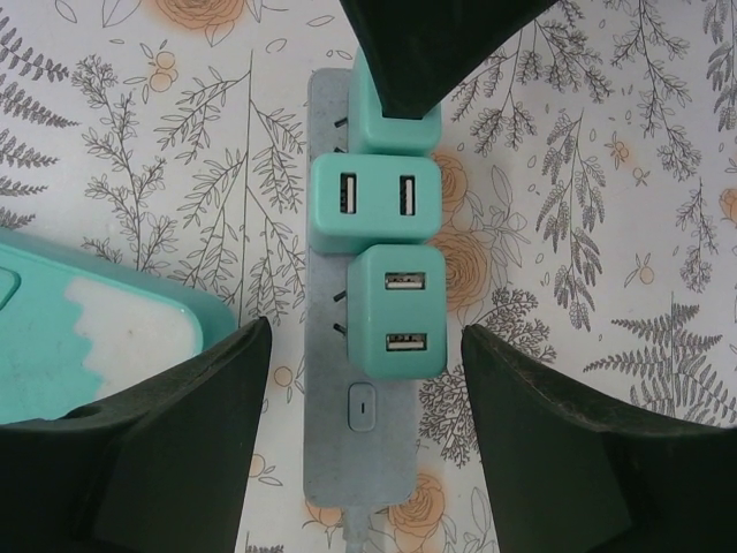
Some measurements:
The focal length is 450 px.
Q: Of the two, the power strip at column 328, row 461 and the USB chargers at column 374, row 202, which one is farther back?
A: power strip
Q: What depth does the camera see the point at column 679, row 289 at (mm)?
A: 229
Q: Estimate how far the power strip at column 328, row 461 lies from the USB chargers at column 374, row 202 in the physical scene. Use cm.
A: 10.0
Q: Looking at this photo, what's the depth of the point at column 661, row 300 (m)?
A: 0.227
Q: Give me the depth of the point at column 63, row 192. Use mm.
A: 191
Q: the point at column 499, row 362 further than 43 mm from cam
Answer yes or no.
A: Yes.
